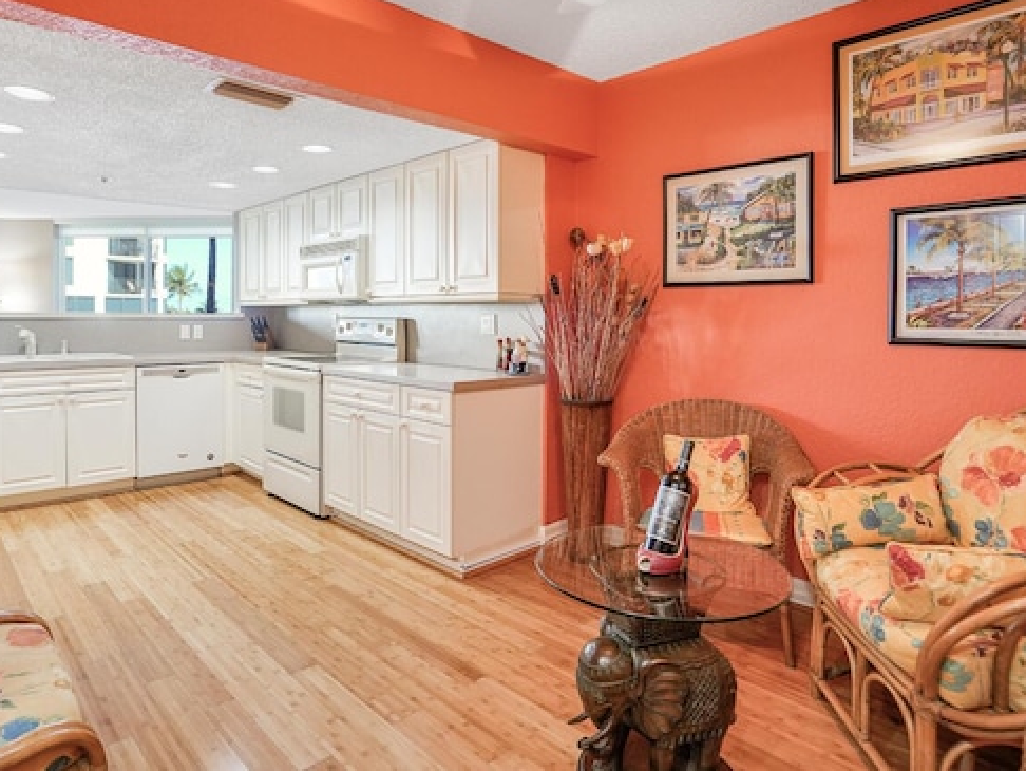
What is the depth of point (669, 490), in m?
1.704
